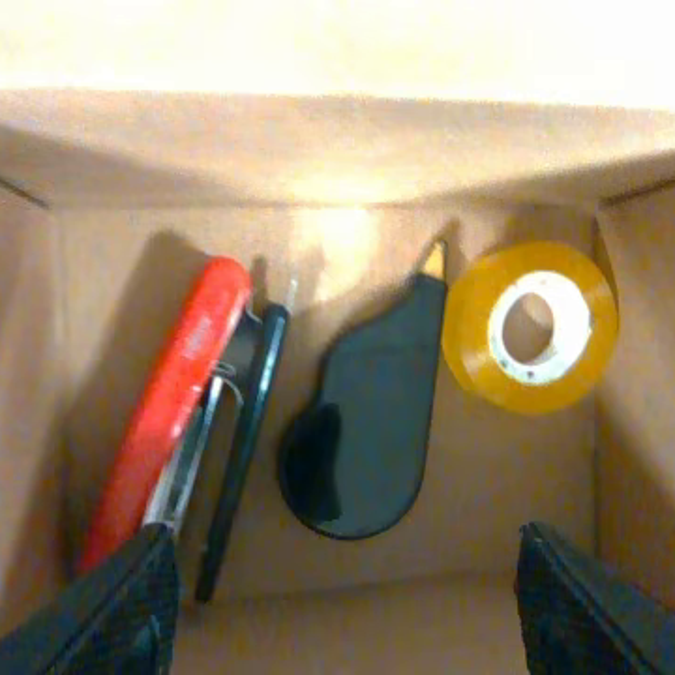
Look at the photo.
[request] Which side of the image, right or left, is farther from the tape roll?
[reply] left
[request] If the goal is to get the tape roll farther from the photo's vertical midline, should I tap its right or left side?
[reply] left
